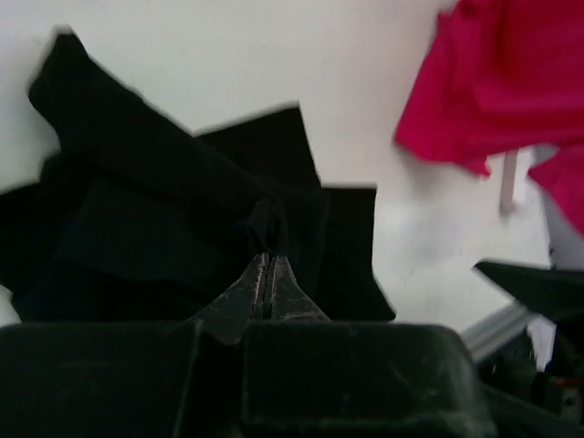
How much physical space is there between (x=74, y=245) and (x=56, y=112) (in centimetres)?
9.7

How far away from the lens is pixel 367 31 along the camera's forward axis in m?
0.431

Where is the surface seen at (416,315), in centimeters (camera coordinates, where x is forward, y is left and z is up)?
(44.9, -16.6, -11.7)

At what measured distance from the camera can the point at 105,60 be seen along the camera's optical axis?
0.290 metres

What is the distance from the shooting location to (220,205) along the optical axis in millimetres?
300

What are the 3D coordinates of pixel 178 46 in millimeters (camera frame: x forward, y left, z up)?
(319, 96, 157)

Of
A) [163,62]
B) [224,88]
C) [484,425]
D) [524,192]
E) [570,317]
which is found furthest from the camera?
[524,192]

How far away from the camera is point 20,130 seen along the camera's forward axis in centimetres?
25.9

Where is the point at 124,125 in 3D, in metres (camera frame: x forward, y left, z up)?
(0.272, 0.123, 0.074)

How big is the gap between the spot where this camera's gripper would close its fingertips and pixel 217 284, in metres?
0.163

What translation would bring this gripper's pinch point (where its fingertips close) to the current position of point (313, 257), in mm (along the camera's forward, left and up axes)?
(210, -34, -19)

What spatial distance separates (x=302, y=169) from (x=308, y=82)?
97 mm

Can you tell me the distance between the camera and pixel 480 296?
51.5cm

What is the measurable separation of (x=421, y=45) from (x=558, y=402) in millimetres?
468

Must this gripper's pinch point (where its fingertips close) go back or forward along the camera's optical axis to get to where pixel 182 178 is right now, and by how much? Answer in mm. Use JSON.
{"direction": "forward", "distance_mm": 139}

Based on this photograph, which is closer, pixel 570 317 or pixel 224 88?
pixel 570 317

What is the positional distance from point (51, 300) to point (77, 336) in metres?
0.269

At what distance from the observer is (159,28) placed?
12.26 inches

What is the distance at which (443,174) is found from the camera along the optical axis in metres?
0.486

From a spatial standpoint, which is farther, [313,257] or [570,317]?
[313,257]

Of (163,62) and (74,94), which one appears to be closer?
(74,94)

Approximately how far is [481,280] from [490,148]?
225 millimetres

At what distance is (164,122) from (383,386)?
28.8 centimetres

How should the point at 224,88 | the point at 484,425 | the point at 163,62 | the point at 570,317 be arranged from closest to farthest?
the point at 484,425, the point at 570,317, the point at 163,62, the point at 224,88

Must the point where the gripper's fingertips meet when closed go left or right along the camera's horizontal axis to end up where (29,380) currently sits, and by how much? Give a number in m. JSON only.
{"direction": "left", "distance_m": 0.017}

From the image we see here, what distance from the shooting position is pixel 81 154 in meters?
0.264

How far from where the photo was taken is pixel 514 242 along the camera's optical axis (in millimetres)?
563
